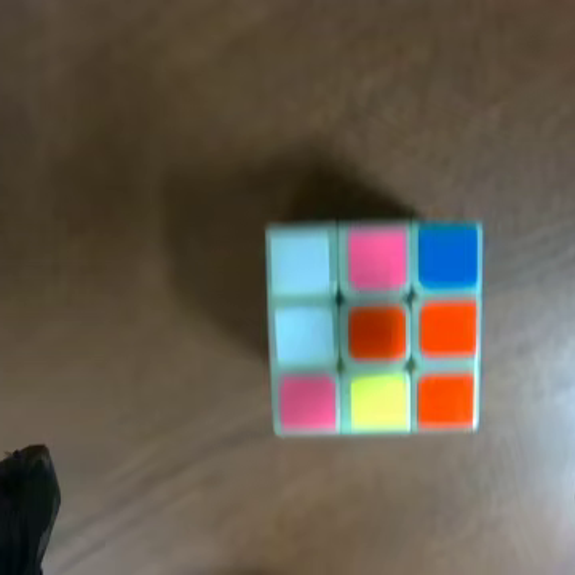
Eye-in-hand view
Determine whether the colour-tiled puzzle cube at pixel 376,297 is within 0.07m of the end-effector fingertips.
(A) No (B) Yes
B
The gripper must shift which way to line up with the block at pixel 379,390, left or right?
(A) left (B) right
B
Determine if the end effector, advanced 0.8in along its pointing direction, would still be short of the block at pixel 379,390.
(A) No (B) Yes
B
